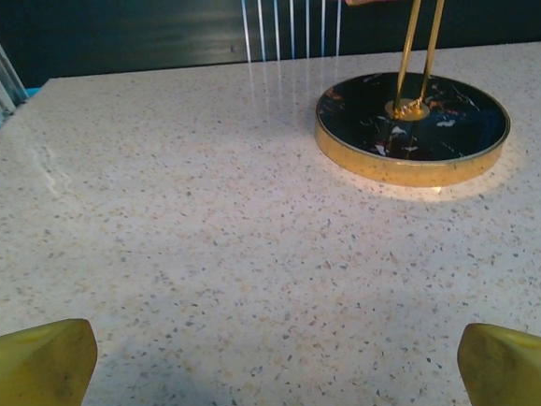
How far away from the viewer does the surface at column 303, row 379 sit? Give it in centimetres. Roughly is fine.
Its depth is about 17 cm.
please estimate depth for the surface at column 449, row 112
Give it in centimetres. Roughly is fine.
The camera is 30 cm from the surface at column 449, row 112.
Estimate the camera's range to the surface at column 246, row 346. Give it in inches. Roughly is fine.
7 in from the camera.
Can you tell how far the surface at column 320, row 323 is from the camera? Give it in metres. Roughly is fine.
That's 0.19 m.
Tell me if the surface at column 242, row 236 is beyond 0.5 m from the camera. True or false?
false
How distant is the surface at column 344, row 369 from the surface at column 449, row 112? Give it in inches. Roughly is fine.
Somewhere around 9 in.
